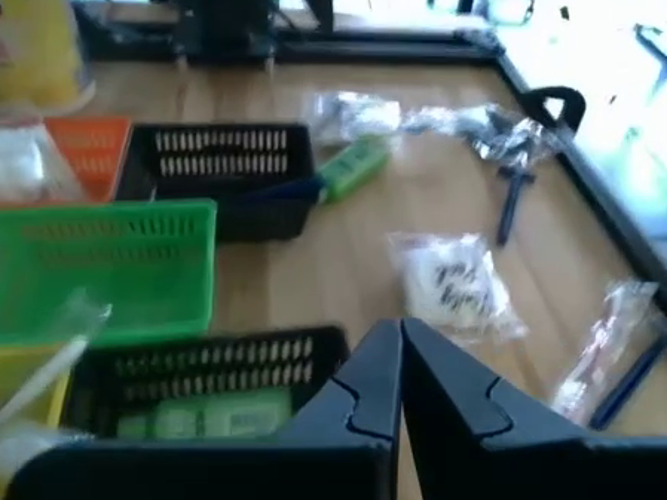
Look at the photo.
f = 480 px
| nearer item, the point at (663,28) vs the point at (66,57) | The point at (66,57). |
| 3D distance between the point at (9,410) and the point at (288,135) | 0.30 meters. |
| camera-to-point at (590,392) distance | 0.33 meters. |
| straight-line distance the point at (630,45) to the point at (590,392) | 3.37 meters. |
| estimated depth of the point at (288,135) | 0.45 meters. |
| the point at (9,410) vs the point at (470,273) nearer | The point at (9,410). |
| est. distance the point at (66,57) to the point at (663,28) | 3.69 meters. |
